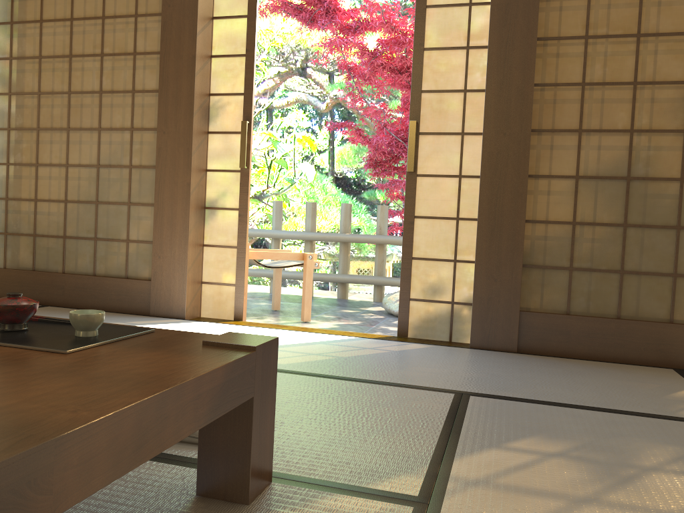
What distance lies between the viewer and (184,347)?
128 centimetres

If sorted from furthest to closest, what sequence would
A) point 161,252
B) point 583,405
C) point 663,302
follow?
1. point 161,252
2. point 663,302
3. point 583,405

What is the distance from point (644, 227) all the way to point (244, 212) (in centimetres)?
235

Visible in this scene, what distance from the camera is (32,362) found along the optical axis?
1.07 m

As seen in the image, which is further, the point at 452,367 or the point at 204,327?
the point at 204,327

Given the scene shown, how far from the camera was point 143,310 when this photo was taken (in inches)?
154

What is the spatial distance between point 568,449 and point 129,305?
3040mm

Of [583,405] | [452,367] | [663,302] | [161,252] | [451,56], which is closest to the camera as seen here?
[583,405]

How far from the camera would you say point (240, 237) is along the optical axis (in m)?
3.88

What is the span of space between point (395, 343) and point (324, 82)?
730 centimetres

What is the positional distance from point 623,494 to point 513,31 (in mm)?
2523

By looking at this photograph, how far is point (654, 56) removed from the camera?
310 cm

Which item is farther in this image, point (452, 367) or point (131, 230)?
point (131, 230)

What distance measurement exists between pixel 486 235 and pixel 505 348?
2.06 feet

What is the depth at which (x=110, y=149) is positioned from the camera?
4.02 meters

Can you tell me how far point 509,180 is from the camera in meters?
3.22

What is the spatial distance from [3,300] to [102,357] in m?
0.34

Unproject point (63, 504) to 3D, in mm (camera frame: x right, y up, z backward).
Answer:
(-344, -307, -733)

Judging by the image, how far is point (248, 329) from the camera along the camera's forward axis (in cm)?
352

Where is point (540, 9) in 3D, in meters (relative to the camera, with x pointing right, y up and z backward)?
(1.09, 1.36, -3.25)

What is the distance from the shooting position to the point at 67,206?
13.5 ft

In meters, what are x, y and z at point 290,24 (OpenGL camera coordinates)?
(-0.84, 3.80, -9.71)
